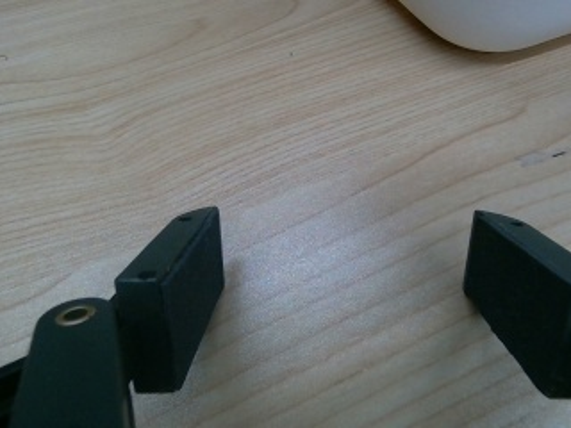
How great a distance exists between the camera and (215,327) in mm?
102

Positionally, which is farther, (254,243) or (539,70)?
(539,70)

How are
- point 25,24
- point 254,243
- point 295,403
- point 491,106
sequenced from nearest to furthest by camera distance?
point 295,403
point 254,243
point 491,106
point 25,24

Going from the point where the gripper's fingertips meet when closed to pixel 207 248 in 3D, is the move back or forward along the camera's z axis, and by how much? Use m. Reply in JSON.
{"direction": "back", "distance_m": 0.029}

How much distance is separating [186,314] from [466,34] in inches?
5.34

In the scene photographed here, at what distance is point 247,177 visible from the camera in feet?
0.408

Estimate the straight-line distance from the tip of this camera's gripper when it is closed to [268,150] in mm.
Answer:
39

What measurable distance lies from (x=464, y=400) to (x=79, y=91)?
15.8cm

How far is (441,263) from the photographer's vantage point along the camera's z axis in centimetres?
10.7

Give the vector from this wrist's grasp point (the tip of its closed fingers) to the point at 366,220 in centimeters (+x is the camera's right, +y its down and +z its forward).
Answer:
(0.8, -0.6, 0.2)

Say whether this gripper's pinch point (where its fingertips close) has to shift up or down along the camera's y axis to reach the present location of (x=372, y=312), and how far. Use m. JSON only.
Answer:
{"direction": "down", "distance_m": 0.019}

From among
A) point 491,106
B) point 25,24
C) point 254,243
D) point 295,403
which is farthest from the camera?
point 25,24

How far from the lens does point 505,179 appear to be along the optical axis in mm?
120

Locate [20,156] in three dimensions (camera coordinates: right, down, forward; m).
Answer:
(-0.087, -0.019, 0.132)

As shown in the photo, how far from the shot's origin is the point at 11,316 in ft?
0.347

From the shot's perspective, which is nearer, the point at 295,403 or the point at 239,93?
the point at 295,403

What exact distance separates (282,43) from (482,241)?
0.113 metres

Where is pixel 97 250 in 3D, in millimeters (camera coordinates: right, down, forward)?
(-54, 11, 114)

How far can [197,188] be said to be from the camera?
123 mm

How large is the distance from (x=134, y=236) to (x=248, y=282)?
37 millimetres

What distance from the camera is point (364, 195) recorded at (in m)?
0.119

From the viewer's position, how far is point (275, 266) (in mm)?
109

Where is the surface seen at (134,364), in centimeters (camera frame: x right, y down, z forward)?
(-2.6, 2.6, 6.7)

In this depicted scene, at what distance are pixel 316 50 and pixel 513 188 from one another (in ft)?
0.291

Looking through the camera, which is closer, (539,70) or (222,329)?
(222,329)

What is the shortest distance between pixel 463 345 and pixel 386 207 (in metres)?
0.044

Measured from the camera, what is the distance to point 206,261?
0.271ft
